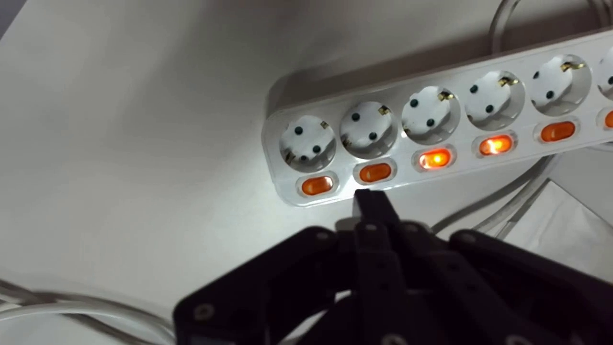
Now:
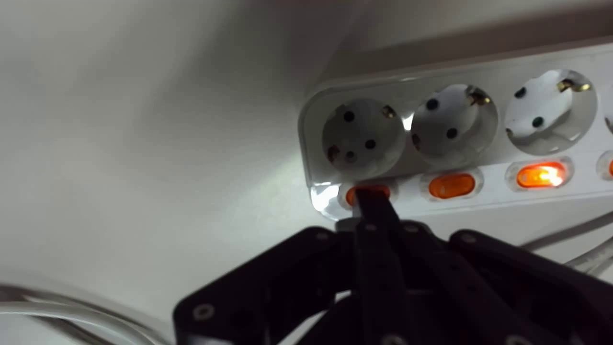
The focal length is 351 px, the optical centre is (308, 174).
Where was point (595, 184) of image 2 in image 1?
[473, 162]
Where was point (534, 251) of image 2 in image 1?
[456, 220]
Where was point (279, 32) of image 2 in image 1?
[243, 75]
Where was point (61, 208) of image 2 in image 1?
[84, 222]
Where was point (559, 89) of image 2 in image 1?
[440, 99]
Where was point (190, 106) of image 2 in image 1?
[182, 133]
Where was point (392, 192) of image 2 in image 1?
[335, 181]
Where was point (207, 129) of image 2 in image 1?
[196, 150]
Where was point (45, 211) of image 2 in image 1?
[72, 226]
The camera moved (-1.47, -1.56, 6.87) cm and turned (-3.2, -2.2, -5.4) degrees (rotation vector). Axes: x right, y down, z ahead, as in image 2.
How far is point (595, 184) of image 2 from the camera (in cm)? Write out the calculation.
Same point in image 1: (473, 162)
Lens distortion: small
With the camera's turn undone = (473, 162) rotated by (3.2, 2.2, 5.4) degrees = (491, 159)
Parallax in x = 491 - 595 = -104 px
Pixels from centre = 491 - 308 = 183 px
Depth = (focal length × move right - pixels from centre × move ahead) / parallax = (351 × (-1.47) - 183 × 6.87) / (-104) = (-515.97 - 1257.21) / (-104) = -1773.18 / (-104) = 17.0 cm
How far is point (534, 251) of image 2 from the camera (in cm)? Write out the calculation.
Same point in image 1: (456, 220)
Lens distortion: small
With the camera's turn undone = (456, 220) rotated by (3.2, 2.2, 5.4) degrees = (467, 215)
Parallax in x = 467 - 534 = -67 px
Pixels from centre = 467 - 308 = 159 px
Depth = (focal length × move right - pixels from centre × move ahead) / parallax = (351 × (-1.47) - 159 × 6.87) / (-67) = (-515.97 - 1092.33) / (-67) = -1608.3 / (-67) = 24.0 cm
